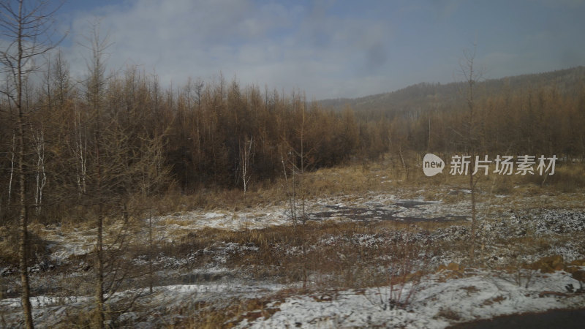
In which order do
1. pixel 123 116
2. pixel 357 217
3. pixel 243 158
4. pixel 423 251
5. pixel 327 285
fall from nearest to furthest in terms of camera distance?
pixel 123 116
pixel 327 285
pixel 423 251
pixel 357 217
pixel 243 158

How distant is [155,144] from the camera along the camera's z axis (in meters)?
6.29

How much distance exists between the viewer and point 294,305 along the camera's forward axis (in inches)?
193

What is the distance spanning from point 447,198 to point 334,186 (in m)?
9.29

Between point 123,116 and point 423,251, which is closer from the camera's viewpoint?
point 123,116

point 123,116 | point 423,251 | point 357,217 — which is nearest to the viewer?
point 123,116

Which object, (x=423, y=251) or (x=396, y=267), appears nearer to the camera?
(x=396, y=267)

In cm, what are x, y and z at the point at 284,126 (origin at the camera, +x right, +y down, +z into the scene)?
(-93, -416, 3388)

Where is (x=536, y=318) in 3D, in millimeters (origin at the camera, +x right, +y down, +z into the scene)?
(3291, 2078, 4141)

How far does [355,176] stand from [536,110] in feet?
64.3

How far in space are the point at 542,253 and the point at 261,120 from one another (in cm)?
2753

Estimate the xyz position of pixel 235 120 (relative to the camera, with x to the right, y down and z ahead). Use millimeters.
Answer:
(-5689, -4385, 30406)

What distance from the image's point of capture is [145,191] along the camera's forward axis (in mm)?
6266

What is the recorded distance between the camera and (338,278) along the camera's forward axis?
7070 mm

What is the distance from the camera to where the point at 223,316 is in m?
4.98

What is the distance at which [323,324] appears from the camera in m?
4.23

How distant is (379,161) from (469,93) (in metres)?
35.5

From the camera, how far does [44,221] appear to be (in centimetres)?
1424

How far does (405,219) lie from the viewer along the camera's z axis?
15227 mm

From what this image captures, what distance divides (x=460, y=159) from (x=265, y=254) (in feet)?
85.8

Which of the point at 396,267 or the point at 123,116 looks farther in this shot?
the point at 396,267

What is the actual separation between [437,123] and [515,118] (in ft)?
77.4

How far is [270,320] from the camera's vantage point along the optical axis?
178 inches
